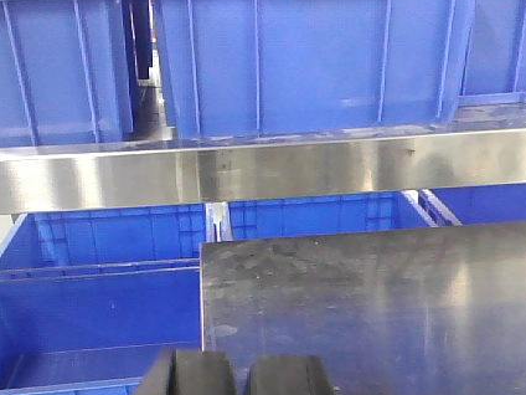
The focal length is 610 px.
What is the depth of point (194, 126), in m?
0.655
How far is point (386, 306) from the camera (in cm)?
51.8
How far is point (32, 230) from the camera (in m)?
1.413
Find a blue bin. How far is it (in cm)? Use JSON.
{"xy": [257, 60], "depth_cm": 62.9}
